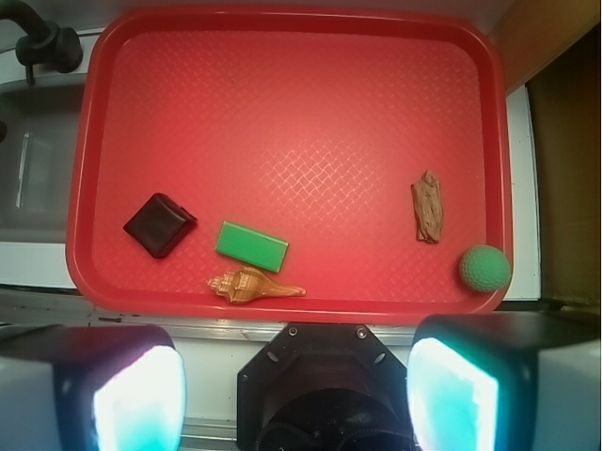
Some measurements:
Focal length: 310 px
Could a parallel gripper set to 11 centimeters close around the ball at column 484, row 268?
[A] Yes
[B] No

A

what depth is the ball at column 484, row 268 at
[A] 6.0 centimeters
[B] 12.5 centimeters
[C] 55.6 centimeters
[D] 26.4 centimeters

D

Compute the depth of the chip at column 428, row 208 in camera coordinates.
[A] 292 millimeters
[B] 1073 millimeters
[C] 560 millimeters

A

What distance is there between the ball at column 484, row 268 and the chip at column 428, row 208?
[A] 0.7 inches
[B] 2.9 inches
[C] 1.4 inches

B

